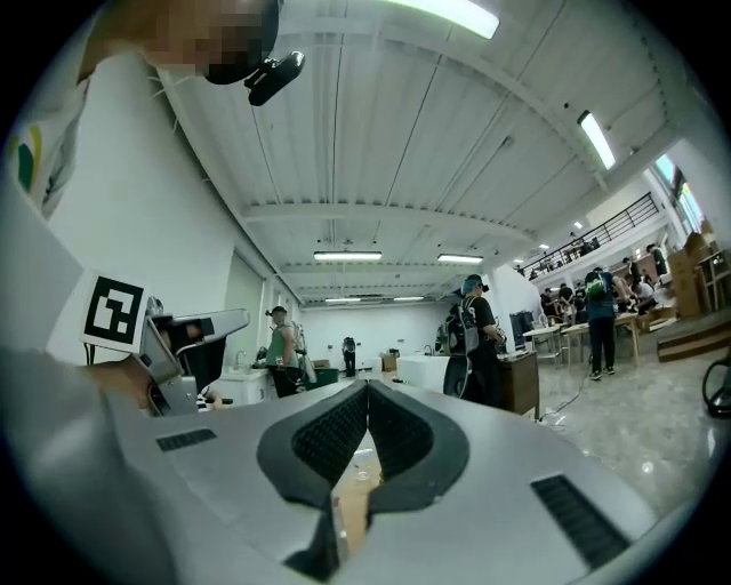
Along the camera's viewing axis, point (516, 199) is 2.06m out.
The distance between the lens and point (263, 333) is 3.14m.
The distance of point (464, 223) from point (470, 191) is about 0.60m.
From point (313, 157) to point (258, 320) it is 3.05m.
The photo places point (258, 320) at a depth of 3.15m.
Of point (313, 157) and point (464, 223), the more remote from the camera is point (464, 223).
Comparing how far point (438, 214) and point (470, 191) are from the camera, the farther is point (438, 214).
